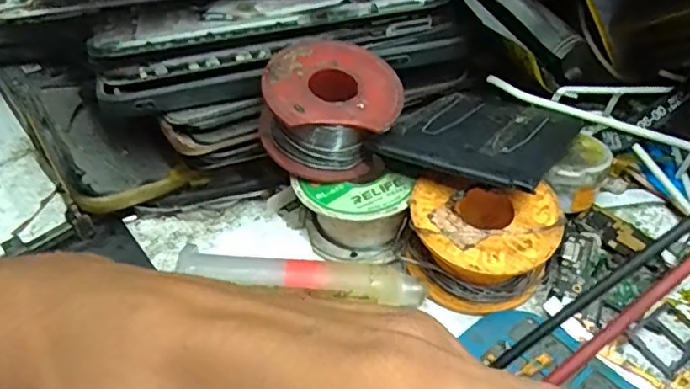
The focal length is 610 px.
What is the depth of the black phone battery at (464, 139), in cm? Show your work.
Endpoints: (371, 147), (581, 122)
Actual size ~ 8.5 cm
Apparent size = sqrt((581 - 371)**2 + (147 - 122)**2) = 211 px
Distance from the camera = focal length * actual size / apparent size = 610 * 8.5 / 211 = 24.6 cm
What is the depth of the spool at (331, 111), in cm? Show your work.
Endpoints: (261, 111), (401, 111)
Actual size ~ 5.4 cm
Apparent size = 401 - 261 = 140 px
Distance from the camera = focal length * actual size / apparent size = 610 * 5.4 / 140 = 23.5 cm
